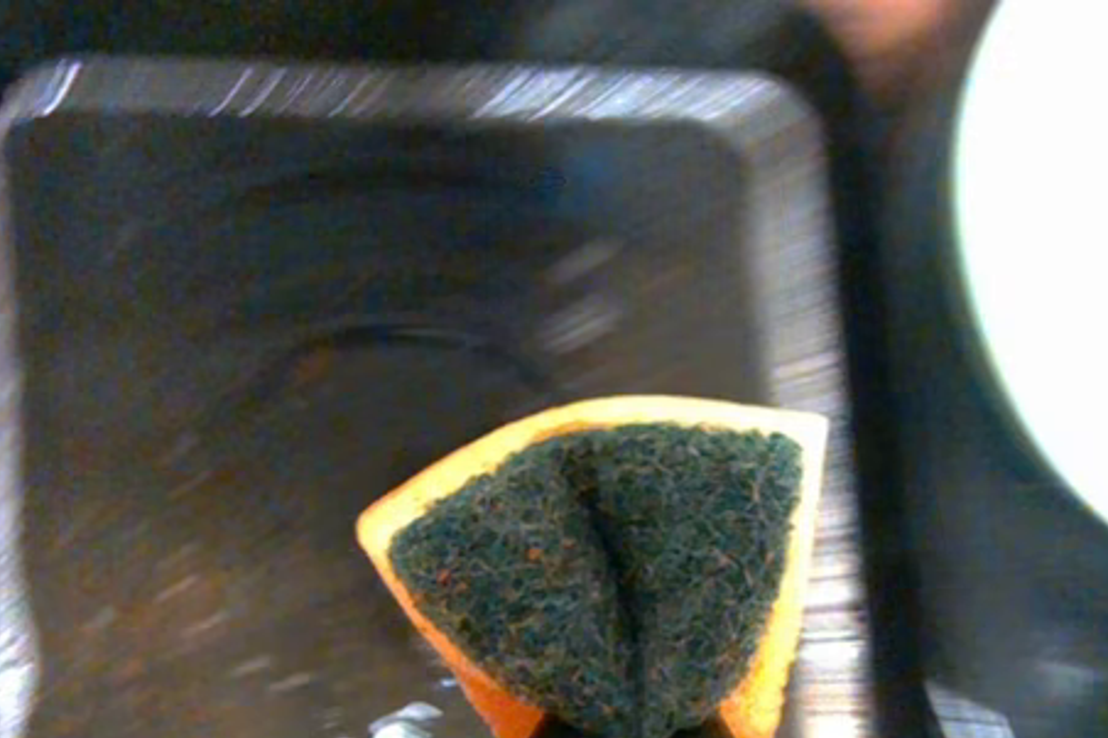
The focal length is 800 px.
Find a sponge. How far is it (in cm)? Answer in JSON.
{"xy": [587, 552], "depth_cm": 11.9}
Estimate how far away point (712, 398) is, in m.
0.182
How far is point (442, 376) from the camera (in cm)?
17.1
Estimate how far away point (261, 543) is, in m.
0.161
